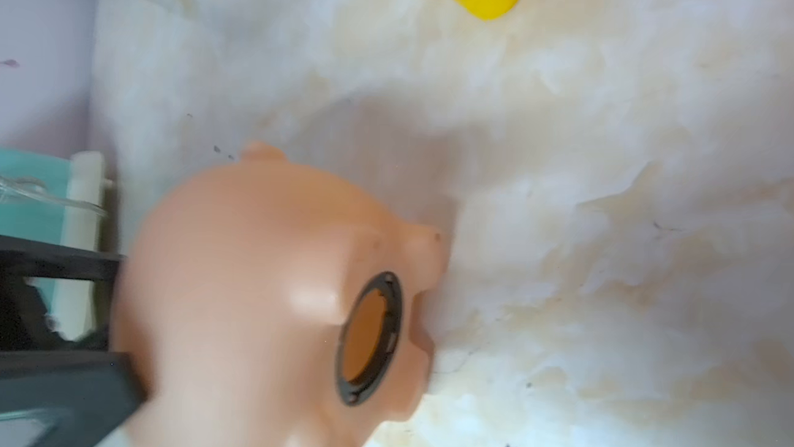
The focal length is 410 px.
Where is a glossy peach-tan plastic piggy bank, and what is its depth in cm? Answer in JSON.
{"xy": [273, 275], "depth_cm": 11.2}
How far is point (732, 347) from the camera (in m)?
0.118
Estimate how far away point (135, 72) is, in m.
0.469
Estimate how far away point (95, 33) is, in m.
0.622
